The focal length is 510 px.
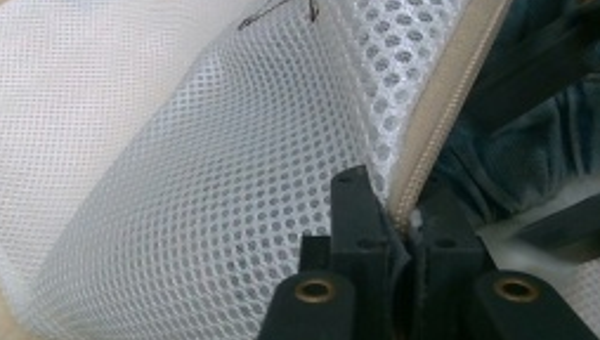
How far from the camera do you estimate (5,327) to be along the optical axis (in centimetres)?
25.4

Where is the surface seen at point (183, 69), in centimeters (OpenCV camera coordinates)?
(-7.1, -6.2, 32.4)

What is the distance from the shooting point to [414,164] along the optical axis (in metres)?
0.097

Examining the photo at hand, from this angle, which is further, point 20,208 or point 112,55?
point 112,55

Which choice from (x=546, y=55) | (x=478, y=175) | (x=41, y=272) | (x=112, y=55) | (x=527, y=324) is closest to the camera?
(x=527, y=324)

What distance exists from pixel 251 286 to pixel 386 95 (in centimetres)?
7.9

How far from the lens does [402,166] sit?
97 mm

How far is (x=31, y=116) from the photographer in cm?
31.9

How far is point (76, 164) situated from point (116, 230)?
0.345ft

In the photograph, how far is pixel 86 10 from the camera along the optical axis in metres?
0.365

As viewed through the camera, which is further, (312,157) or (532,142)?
(532,142)

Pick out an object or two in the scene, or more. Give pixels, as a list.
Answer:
- mesh bag [197, 161]

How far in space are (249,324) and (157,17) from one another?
25.8cm

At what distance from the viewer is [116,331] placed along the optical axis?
0.649 ft

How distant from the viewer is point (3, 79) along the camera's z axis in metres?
0.339

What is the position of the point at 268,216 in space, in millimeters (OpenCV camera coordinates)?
(-9, 14, 156)

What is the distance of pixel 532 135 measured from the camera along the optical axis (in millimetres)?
201

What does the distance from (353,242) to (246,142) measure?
108 mm
